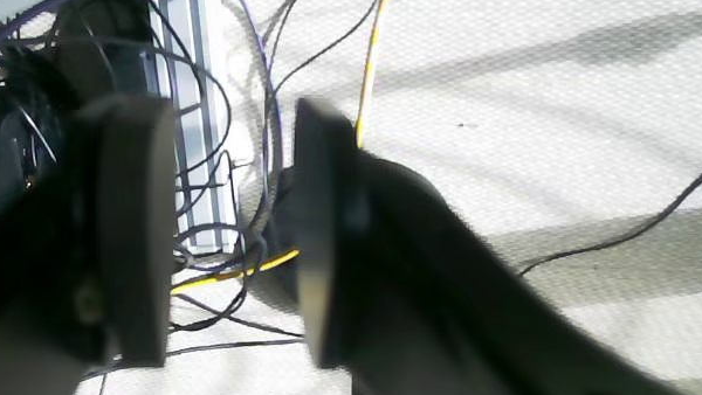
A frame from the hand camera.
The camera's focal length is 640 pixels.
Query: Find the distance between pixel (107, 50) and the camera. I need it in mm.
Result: 597 millimetres
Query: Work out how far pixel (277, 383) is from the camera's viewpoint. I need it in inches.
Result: 34.6 inches
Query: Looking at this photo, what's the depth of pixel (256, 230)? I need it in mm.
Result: 713 millimetres
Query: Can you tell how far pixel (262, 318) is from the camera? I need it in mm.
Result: 819 millimetres
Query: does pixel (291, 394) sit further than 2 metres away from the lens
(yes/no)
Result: no
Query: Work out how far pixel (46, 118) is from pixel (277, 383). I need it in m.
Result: 0.474 metres
